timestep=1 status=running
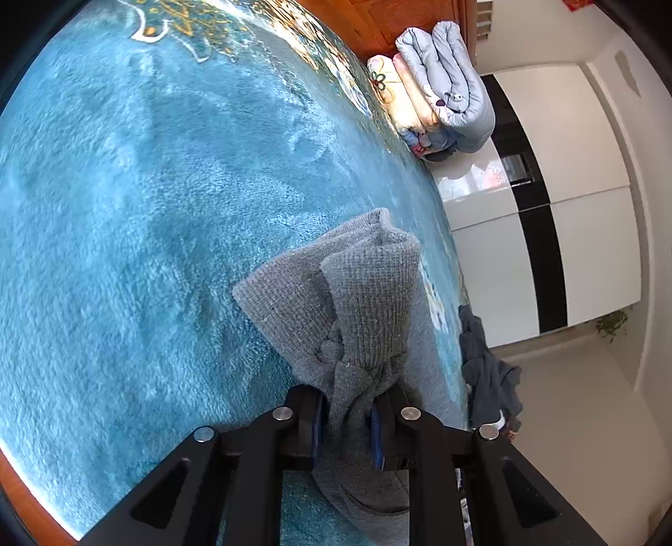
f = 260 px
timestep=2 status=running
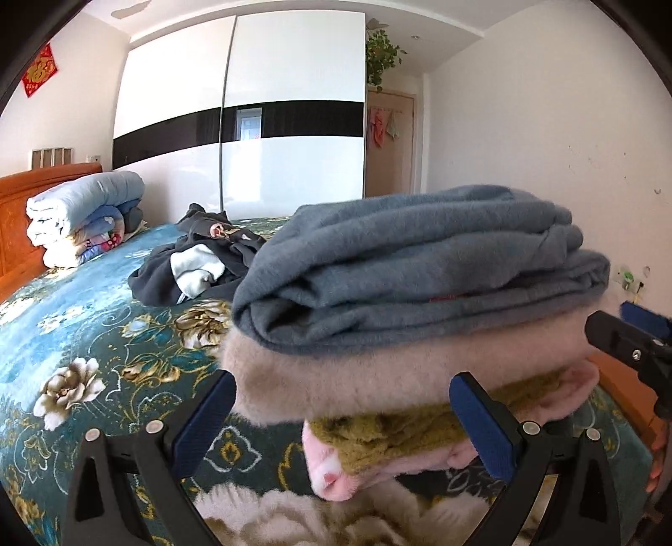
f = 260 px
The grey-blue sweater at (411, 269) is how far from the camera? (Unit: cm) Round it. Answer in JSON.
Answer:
{"estimate_cm": 11}
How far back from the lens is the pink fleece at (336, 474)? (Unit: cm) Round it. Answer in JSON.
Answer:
{"estimate_cm": 14}
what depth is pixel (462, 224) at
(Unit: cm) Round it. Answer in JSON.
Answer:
{"estimate_cm": 11}
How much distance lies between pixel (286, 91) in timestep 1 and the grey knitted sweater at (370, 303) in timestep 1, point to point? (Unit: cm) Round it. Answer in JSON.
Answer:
{"estimate_cm": 21}
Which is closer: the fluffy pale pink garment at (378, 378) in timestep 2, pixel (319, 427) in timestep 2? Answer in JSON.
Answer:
{"estimate": "fluffy pale pink garment at (378, 378) in timestep 2"}
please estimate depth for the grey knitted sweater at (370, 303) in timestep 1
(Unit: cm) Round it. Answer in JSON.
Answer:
{"estimate_cm": 9}
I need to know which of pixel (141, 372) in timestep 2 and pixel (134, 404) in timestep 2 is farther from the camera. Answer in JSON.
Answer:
{"estimate": "pixel (141, 372) in timestep 2"}
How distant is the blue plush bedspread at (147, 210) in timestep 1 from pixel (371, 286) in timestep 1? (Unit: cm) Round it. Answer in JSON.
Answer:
{"estimate_cm": 8}
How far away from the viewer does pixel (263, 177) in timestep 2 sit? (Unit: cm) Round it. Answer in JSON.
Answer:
{"estimate_cm": 163}
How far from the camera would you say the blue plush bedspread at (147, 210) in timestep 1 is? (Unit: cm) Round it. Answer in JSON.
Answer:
{"estimate_cm": 6}
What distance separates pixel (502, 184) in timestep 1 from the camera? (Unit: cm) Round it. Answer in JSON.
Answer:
{"estimate_cm": 145}
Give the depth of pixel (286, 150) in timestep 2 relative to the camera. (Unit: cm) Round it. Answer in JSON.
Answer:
{"estimate_cm": 157}
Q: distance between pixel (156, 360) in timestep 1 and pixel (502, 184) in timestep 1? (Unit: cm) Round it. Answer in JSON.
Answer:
{"estimate_cm": 202}
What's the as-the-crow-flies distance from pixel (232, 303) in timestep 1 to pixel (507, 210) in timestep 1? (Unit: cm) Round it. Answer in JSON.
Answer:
{"estimate_cm": 198}
